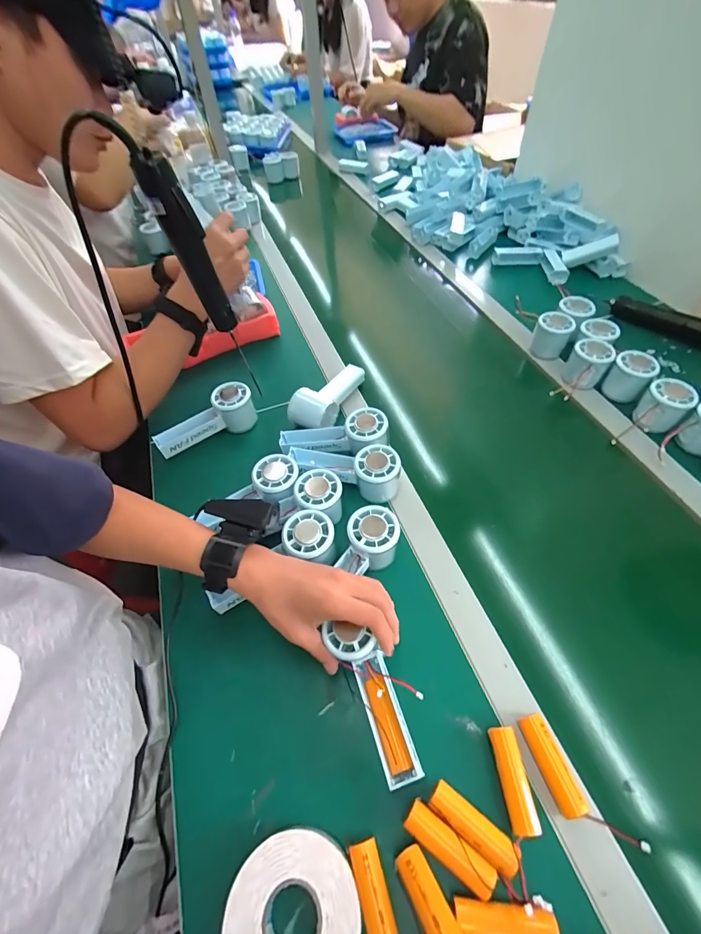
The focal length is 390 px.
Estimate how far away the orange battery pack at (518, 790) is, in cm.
32.7
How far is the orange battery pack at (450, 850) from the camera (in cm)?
30.6
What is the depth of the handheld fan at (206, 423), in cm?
58.6
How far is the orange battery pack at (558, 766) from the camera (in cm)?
33.6
